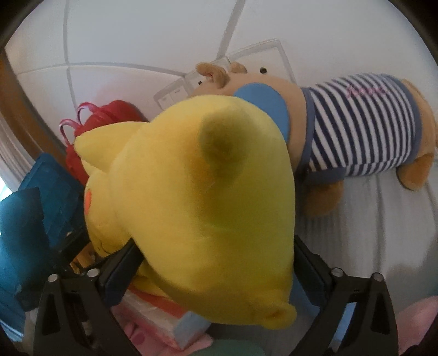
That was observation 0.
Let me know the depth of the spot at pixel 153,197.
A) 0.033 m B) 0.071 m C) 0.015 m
B
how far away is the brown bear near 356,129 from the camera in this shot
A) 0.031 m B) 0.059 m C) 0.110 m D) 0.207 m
C
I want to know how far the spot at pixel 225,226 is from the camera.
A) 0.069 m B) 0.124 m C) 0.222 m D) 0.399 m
A
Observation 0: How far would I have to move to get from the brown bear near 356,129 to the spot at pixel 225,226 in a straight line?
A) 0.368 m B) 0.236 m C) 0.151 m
C
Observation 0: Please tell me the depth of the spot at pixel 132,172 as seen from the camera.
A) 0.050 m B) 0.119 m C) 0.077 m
C
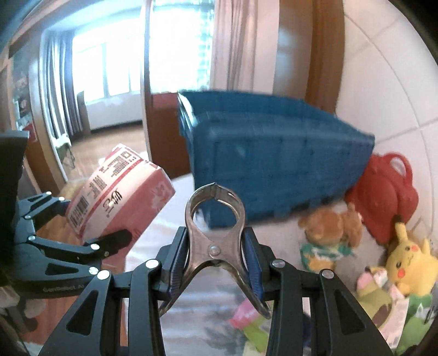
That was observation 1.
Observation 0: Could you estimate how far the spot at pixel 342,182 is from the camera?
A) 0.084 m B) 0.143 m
B
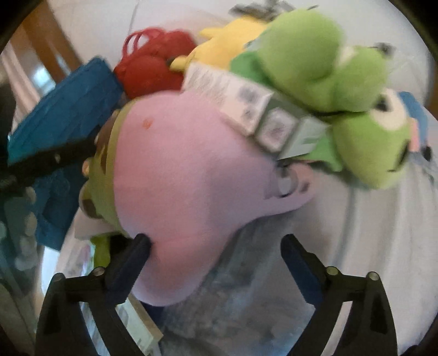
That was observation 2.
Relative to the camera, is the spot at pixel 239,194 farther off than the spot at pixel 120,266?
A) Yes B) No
A
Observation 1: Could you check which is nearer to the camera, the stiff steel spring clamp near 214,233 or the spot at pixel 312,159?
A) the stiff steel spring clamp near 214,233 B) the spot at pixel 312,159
B
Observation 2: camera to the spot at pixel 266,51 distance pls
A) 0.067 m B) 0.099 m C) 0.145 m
B
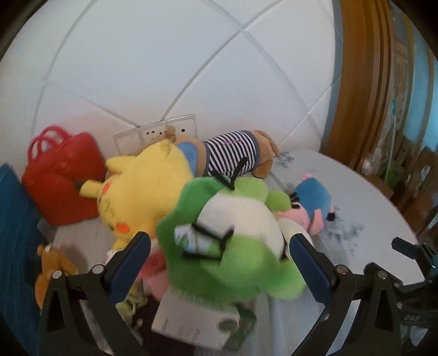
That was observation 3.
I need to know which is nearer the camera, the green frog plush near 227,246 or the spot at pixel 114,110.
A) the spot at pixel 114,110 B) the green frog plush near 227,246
B
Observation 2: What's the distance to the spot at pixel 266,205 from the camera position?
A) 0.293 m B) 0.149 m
B
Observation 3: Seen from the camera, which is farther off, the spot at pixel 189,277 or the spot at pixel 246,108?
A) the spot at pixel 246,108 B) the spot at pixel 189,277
A
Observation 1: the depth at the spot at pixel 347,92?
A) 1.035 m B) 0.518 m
B
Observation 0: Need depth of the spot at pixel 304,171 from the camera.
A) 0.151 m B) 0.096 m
A
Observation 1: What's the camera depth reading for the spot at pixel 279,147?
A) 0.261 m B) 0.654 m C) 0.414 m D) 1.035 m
A
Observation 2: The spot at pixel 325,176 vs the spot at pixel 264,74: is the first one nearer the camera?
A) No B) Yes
A
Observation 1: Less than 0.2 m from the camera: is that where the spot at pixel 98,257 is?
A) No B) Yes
B
